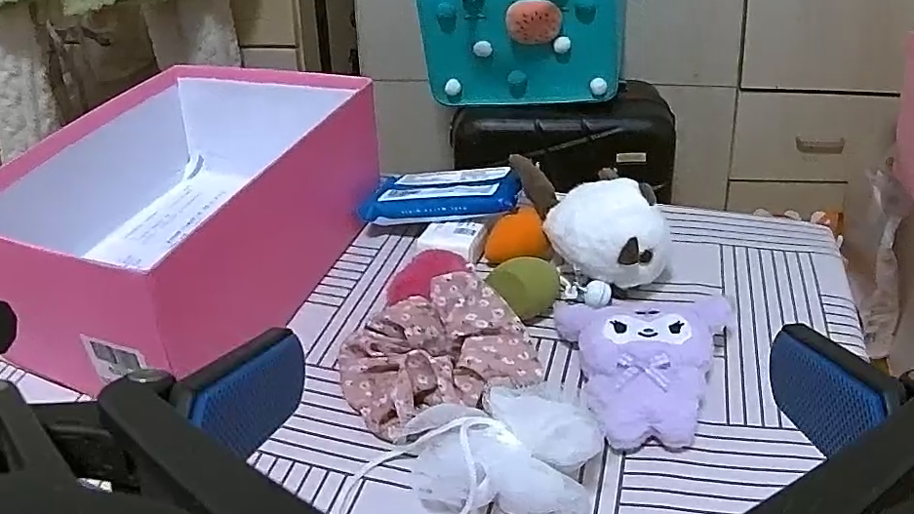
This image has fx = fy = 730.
Operator: If a tool must reach the white round plush seen at <611, 231> from the side facing the blue wipes pack seen at <437, 196>, is that left or right, from the camera's view? Answer in JSON.
Robot: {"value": "left"}
Operator: If objects were handed over in order from the top of the image to the bottom, which of the pink floral scrunchie seen at <437, 359> or the white round plush seen at <611, 231> would be handed over last? Answer in JSON.
Robot: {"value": "the pink floral scrunchie"}
Operator: Which edge should a side-to-side scan start from, left or right, if the purple plush seen at <643, 362> is meant to come ahead of the blue wipes pack seen at <437, 196>? Answer in JSON.
Robot: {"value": "right"}
